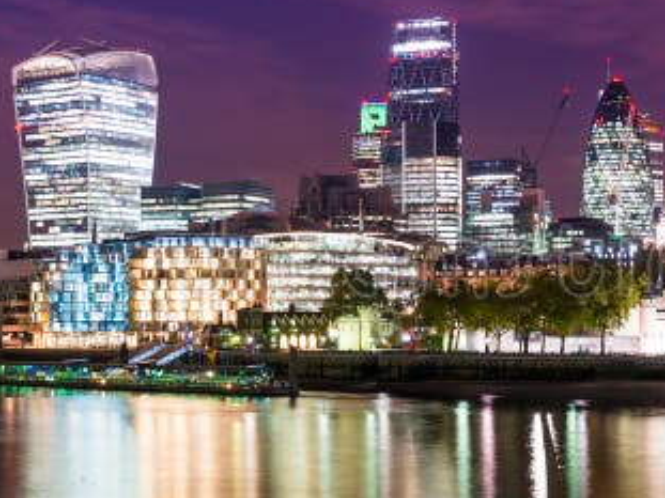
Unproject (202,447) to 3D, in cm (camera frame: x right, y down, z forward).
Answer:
(-596, 919, 7246)

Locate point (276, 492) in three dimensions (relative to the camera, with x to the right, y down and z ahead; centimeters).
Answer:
(-194, 865, 5535)

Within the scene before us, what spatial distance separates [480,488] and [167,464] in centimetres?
1605

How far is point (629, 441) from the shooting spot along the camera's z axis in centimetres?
7059

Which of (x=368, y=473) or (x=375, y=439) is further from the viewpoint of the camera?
(x=375, y=439)

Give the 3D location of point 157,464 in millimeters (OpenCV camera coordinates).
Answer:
(-7240, 9003, 65556)

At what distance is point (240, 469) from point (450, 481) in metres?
10.1

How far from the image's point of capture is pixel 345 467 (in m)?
62.4

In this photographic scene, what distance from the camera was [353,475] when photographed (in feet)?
195

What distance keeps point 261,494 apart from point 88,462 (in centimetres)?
1467

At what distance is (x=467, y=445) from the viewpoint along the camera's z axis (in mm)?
70249

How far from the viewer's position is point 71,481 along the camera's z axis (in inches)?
2379

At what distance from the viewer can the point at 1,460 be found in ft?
224

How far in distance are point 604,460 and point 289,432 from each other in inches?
857

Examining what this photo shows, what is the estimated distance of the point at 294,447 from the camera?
71.5 metres

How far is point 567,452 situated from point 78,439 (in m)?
26.2

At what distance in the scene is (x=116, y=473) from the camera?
62736 mm

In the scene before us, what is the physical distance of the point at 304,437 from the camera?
253 feet

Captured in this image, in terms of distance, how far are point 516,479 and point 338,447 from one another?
15.2 metres
